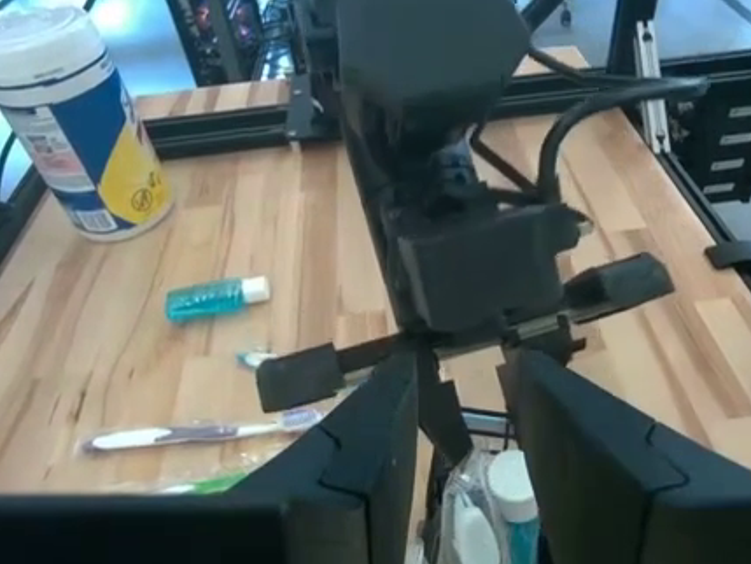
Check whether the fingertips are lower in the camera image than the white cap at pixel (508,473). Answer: no
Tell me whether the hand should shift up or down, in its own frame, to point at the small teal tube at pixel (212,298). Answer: down
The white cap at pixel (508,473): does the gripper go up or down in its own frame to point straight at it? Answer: down
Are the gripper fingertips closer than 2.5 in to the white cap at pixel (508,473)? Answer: no
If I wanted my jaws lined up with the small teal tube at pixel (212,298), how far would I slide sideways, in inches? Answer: 7.8 left
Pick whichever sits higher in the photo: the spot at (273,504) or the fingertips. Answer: the fingertips
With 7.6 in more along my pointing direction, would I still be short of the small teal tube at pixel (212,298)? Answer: yes
